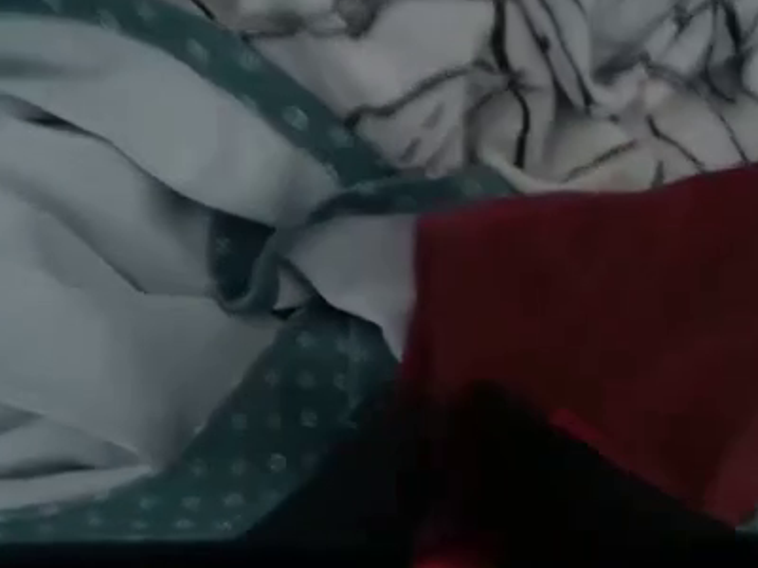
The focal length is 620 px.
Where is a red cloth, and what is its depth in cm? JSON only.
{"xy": [717, 315], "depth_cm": 10.7}
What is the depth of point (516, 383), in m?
0.106
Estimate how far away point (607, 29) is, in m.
0.103
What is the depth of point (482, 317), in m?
0.105
